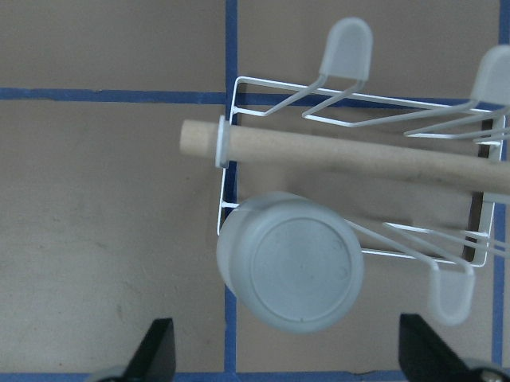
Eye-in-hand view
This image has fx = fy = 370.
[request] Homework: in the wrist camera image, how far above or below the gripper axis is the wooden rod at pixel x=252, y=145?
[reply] up 7.7 centimeters
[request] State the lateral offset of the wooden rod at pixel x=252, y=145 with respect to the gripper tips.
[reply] left 1.3 centimeters
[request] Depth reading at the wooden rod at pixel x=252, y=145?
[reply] 13.8 centimeters
